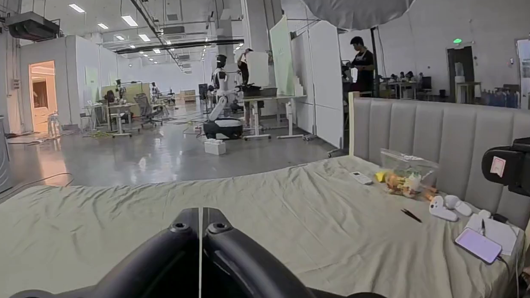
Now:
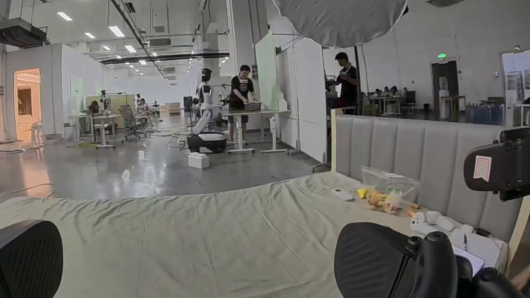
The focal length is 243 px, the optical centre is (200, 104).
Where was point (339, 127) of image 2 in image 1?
[356, 109]
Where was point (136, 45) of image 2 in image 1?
[150, 34]
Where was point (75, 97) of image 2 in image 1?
[90, 88]
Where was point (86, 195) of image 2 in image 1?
[104, 183]
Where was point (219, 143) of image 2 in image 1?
[236, 129]
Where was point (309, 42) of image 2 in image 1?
[324, 25]
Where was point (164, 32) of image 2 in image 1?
[178, 20]
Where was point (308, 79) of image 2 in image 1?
[324, 64]
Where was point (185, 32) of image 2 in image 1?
[199, 20]
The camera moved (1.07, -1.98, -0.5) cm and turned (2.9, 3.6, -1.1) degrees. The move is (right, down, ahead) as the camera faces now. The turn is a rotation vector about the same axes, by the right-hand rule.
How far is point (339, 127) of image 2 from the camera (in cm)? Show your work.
Match in image 1: (356, 109)
Lens distortion: too large to triangulate
Estimated depth ~ 127.4 cm
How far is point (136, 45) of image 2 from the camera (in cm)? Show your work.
Match in image 1: (150, 34)
Lens distortion: small
With the camera's turn undone = (150, 34) rotated by (-2.9, -3.6, 1.1) degrees = (136, 45)
Shift in x = 136 - 136 = 0 px, too small to triangulate
Estimated depth ~ 779.3 cm
